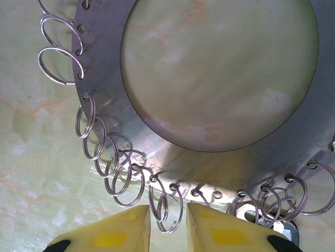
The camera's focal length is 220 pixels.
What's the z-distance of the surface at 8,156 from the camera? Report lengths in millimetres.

The depth of the surface at 8,156 is 140 mm.

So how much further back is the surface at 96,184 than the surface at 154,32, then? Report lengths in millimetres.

With the surface at 154,32 set to zero depth, the surface at 96,184 sits at 25 mm.

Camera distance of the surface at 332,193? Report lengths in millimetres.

The range from the camera to the surface at 332,193 is 103 mm.

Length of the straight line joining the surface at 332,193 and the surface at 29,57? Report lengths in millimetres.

The distance from the surface at 332,193 to the surface at 29,57 is 171 mm.

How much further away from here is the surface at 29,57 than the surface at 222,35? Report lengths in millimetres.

The extra depth of the surface at 29,57 over the surface at 222,35 is 22 mm.

